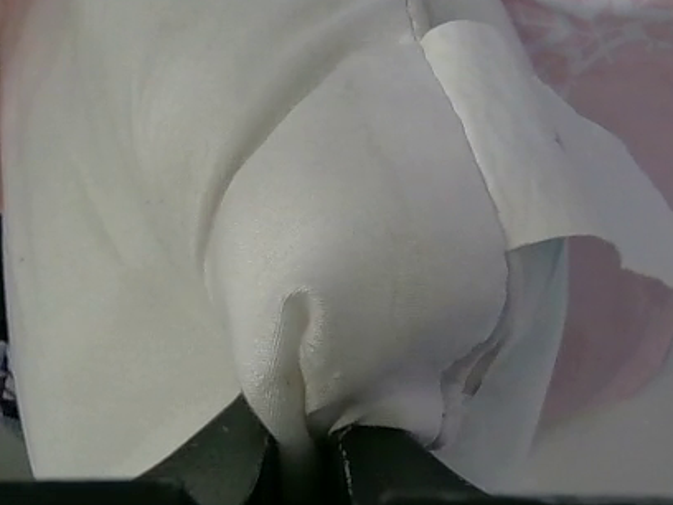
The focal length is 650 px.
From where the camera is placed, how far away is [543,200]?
10.5cm

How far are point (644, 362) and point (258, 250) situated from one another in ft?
0.759

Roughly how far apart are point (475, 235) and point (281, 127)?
40 millimetres

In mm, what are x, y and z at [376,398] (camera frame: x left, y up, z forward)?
(-6, -22, 96)

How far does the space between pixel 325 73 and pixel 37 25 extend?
0.145 meters

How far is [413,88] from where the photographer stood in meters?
0.113

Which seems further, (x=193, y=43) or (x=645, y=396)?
(x=645, y=396)

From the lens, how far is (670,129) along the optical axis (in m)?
0.274

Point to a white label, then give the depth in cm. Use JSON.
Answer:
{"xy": [548, 169], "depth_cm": 10.9}

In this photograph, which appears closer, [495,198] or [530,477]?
[495,198]

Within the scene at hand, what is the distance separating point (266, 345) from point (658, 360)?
0.779 ft

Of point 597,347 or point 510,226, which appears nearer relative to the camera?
point 510,226

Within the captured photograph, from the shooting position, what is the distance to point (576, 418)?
0.941ft

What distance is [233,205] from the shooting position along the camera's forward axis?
11.3 centimetres

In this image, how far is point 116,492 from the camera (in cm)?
3.4

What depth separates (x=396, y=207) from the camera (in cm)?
10.0

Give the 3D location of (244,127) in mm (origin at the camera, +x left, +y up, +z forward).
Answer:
(17, 23, 120)

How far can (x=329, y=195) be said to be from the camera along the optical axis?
0.102 m
